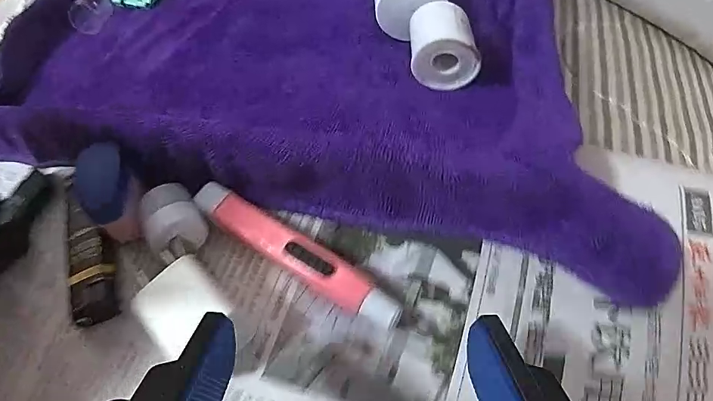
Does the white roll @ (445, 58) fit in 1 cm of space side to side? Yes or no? No.
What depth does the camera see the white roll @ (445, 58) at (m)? 0.191 m.
